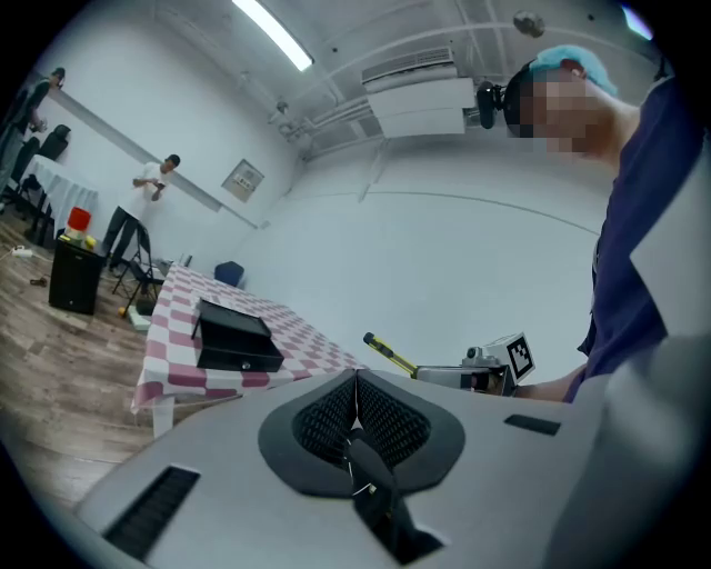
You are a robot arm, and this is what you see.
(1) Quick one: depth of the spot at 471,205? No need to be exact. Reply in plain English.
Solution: The depth of the spot at 471,205 is 40 inches.
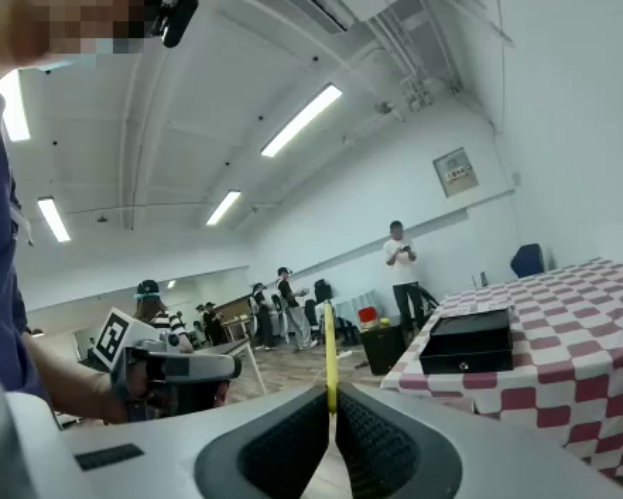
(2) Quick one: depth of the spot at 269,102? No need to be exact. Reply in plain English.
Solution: The depth of the spot at 269,102 is 95 inches.
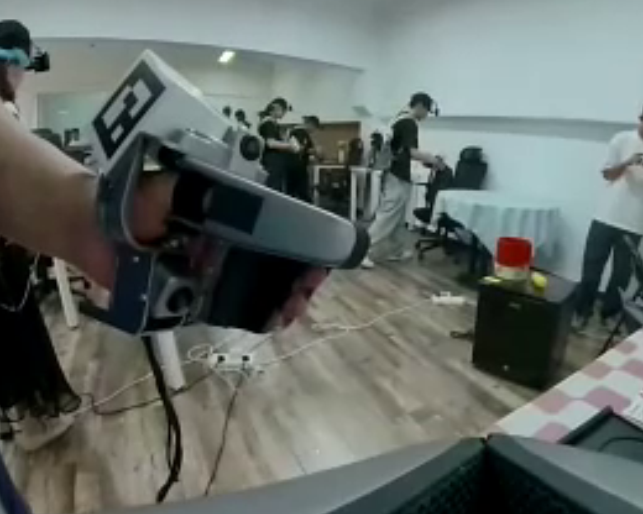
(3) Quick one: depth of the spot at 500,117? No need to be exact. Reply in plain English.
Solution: The depth of the spot at 500,117 is 122 inches.
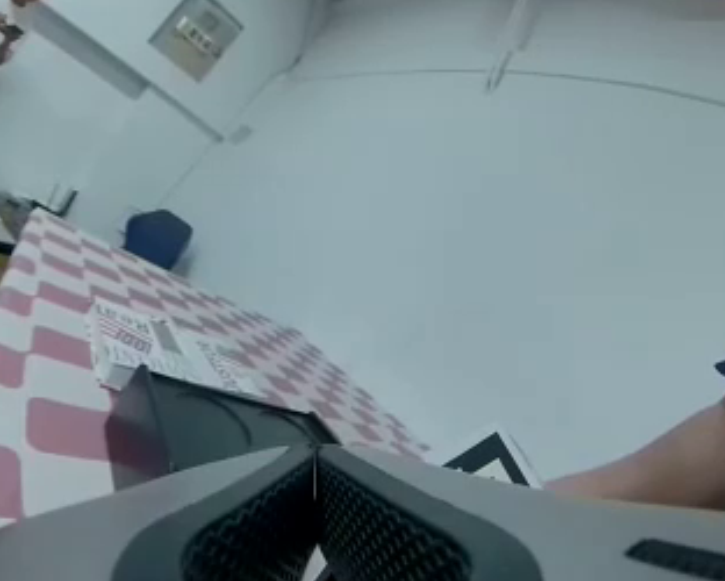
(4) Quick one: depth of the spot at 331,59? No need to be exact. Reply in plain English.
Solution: The depth of the spot at 331,59 is 80 inches.
